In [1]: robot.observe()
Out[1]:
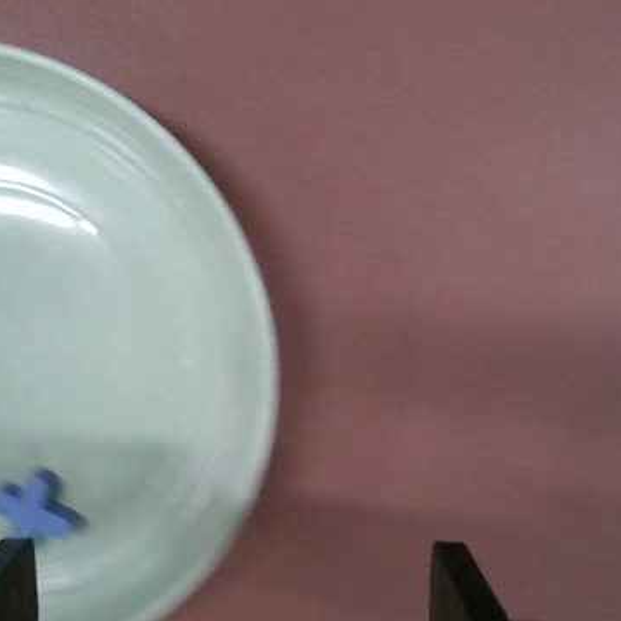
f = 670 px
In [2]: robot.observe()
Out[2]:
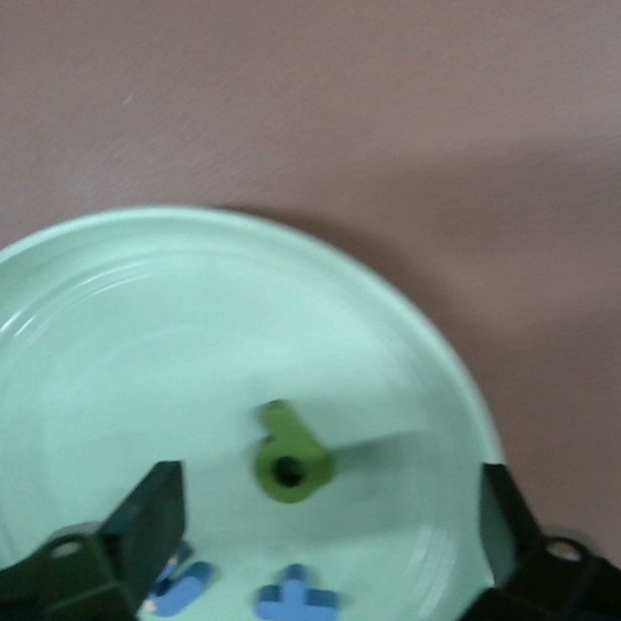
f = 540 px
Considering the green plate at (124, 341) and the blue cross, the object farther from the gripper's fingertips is the green plate.
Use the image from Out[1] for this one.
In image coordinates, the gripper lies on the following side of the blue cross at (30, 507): right.
